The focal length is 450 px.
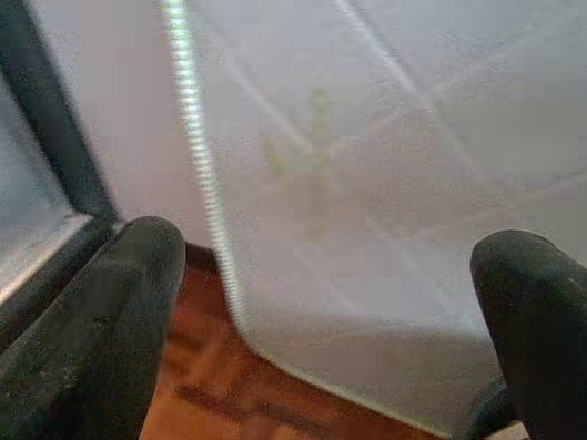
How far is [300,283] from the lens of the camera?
0.508 metres

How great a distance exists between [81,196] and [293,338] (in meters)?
0.466

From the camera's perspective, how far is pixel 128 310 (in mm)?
71

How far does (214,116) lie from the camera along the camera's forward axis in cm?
38.2

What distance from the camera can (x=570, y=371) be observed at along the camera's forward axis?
6.8 centimetres

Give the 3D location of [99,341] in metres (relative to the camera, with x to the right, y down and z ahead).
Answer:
(-0.027, 0.017, 0.063)

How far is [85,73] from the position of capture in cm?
62.0

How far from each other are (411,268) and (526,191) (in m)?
0.134

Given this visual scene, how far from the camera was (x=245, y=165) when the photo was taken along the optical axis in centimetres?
40.9

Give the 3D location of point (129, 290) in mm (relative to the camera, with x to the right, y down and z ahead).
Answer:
(-26, 11, 72)

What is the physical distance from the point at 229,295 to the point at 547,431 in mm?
548

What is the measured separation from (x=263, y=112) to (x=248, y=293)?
28.6 centimetres

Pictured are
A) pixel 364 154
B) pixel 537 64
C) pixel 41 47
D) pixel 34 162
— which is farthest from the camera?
pixel 34 162

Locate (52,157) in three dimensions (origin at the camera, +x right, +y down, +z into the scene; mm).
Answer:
(-395, -102, 744)

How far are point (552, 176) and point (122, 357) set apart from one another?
0.300m

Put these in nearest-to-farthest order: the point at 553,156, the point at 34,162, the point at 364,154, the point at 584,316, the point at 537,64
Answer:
the point at 584,316 → the point at 537,64 → the point at 553,156 → the point at 364,154 → the point at 34,162

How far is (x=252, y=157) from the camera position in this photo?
39.8cm

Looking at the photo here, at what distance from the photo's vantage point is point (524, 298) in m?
0.080

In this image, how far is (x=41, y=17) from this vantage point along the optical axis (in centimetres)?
58.2

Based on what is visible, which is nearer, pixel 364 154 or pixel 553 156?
pixel 553 156

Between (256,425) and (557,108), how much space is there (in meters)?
0.571

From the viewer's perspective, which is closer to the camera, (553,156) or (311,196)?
(553,156)

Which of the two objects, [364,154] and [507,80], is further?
[364,154]
